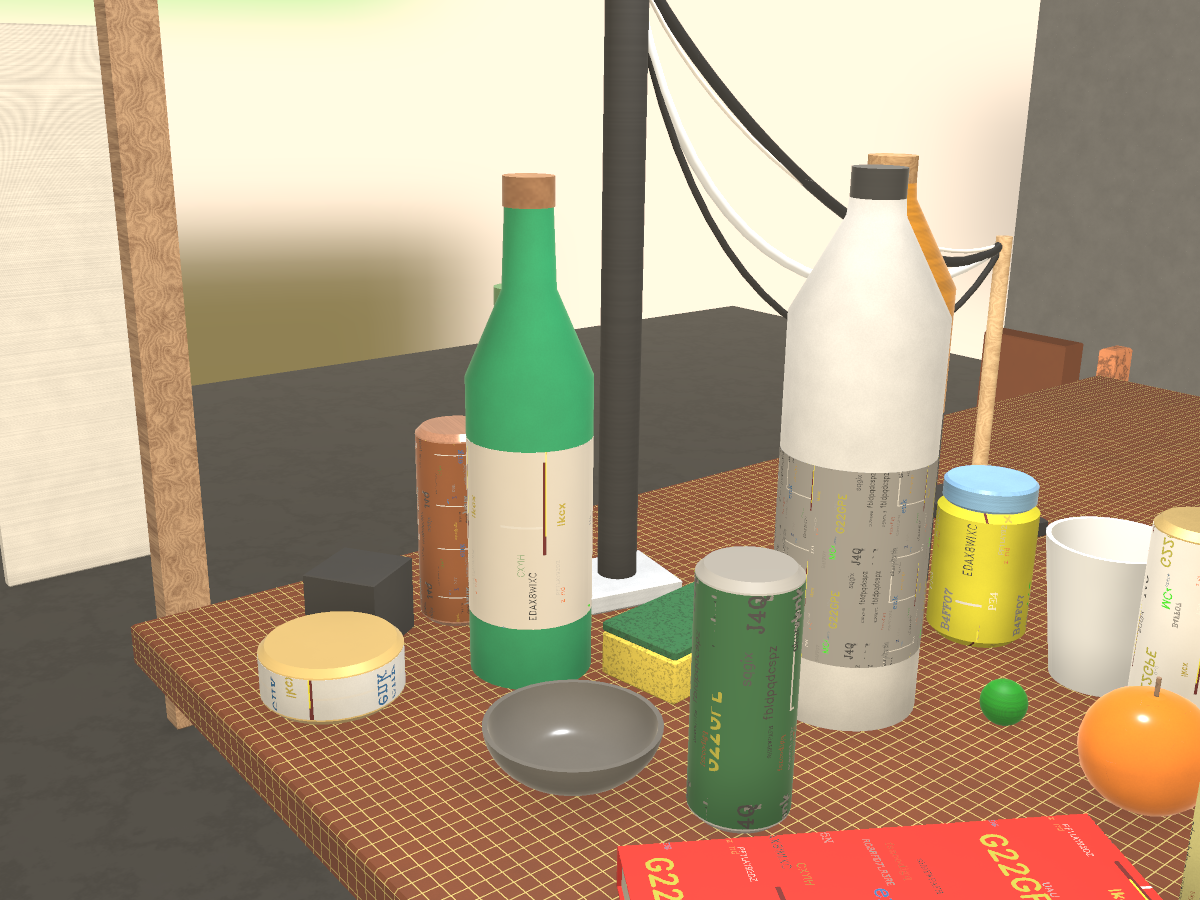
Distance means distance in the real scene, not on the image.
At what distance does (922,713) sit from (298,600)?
1.401 ft

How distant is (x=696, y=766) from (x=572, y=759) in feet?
0.276

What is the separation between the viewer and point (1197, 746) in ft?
1.970

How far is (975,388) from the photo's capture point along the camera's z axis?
5.238 m

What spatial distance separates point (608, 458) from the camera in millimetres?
847

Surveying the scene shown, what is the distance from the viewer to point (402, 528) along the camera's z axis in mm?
3581

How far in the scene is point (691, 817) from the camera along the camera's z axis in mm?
622

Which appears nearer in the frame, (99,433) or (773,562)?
(773,562)

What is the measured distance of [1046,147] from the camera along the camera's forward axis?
12.148ft

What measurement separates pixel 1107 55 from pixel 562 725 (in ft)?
11.212

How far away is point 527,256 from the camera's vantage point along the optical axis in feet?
2.268

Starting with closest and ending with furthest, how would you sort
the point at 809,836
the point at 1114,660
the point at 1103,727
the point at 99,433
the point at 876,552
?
1. the point at 809,836
2. the point at 1103,727
3. the point at 876,552
4. the point at 1114,660
5. the point at 99,433

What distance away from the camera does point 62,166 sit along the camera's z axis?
2.985 meters

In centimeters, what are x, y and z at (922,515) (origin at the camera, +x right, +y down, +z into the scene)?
(17.7, 3.6, 67.9)

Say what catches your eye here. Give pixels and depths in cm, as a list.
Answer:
- block (363, 586): 76.9 cm
- can (744, 687): 58.1 cm

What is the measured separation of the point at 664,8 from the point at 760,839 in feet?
1.654

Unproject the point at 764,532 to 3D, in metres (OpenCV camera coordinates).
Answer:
(0.133, 0.067, 1.004)

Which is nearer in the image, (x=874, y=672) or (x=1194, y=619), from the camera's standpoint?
(x=1194, y=619)
